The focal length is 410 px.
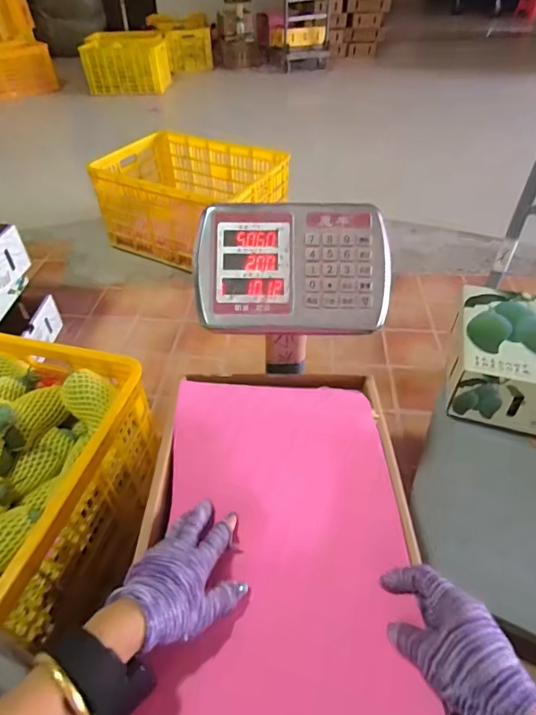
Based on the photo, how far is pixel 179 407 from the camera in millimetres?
528

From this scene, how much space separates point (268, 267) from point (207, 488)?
0.277 meters

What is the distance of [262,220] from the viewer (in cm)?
52.4

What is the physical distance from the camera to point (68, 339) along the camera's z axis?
1202 millimetres

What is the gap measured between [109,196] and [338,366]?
3.081 feet

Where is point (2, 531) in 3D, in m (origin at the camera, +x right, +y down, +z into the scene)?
(-0.368, 0.241, 0.578)

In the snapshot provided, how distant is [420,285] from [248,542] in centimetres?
118.8

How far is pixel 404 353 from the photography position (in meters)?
1.148

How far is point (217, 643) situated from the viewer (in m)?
0.362

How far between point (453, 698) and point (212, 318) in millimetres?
412

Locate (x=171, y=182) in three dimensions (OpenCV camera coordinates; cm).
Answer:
(-39.8, -71.9, 167.2)

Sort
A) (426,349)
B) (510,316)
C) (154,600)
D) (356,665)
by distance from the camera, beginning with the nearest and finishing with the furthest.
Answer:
(154,600)
(356,665)
(510,316)
(426,349)

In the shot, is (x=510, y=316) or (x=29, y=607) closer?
(x=29, y=607)

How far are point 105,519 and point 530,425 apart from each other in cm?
75.9

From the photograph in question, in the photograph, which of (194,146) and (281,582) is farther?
(194,146)

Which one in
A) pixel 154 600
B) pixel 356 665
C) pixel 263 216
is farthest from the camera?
pixel 263 216

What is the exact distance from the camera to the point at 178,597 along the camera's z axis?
0.325m

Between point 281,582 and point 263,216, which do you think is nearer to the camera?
point 281,582

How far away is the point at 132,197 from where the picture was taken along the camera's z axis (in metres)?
1.314

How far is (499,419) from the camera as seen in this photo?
76.4 centimetres

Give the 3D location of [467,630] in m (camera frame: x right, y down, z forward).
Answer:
(0.142, 0.193, 0.300)

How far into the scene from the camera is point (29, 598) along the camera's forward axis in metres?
0.548

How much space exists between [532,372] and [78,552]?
2.562 feet
